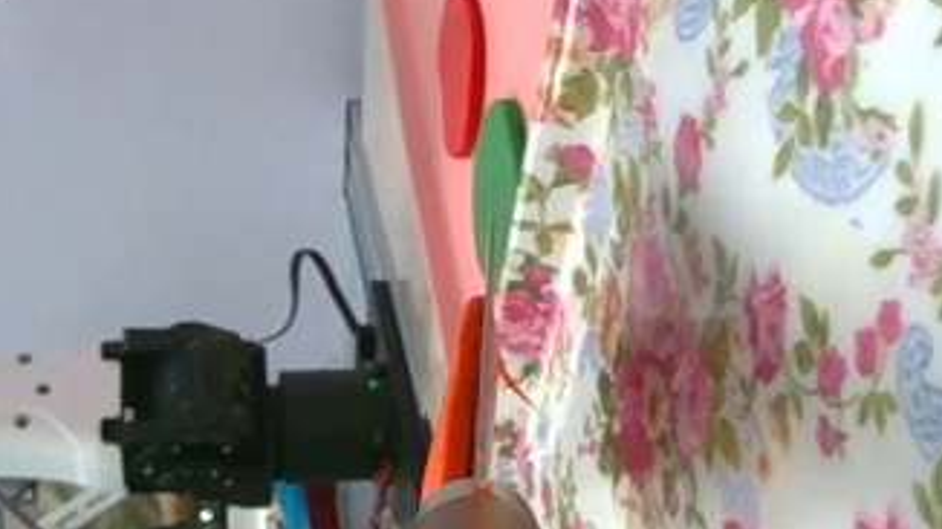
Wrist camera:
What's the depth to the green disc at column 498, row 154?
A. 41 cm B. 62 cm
A
